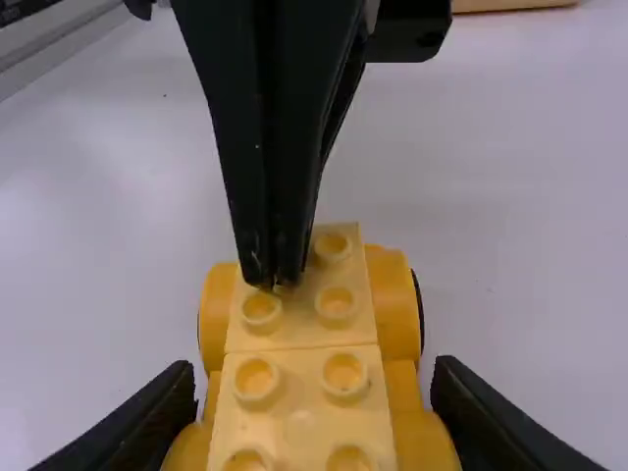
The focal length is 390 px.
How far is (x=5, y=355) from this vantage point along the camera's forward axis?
0.432 feet

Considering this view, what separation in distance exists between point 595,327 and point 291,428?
0.343 ft

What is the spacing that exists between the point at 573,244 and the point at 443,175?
62 mm

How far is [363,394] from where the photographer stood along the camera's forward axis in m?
0.07

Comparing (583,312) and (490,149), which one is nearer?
(583,312)

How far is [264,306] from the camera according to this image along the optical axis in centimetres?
8.6

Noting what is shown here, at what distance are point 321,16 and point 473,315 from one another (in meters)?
0.10

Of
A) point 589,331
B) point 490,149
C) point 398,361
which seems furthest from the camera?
point 490,149

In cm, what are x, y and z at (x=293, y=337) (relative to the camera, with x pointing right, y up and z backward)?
(-0.4, -2.0, -7.9)

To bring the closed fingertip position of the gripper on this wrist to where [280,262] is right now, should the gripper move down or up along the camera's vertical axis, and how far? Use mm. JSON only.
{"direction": "up", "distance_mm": 30}

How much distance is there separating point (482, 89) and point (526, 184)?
0.10 meters

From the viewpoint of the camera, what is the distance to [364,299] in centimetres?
8.4

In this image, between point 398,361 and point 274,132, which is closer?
point 274,132

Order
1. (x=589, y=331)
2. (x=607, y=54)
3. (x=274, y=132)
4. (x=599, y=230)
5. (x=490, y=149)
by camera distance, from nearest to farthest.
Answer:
(x=274, y=132) → (x=589, y=331) → (x=599, y=230) → (x=490, y=149) → (x=607, y=54)

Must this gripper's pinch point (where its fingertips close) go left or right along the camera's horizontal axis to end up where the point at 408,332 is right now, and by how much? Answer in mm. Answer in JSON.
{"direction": "right", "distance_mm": 22}

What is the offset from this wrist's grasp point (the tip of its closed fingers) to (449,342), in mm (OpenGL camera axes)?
(41, 3, -24)

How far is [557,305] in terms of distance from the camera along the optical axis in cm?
12.5

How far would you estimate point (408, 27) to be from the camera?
11.7cm

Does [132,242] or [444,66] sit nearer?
[132,242]

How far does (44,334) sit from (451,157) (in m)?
0.19

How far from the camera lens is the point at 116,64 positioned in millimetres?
349

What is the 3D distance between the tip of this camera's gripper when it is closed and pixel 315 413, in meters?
0.03

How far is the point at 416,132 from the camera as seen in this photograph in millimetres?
212

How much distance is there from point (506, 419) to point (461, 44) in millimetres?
313

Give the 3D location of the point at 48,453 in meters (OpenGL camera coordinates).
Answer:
(-0.075, -0.060, -0.107)

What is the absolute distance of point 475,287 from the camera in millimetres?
133

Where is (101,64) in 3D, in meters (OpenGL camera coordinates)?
(-0.198, 0.163, -0.353)
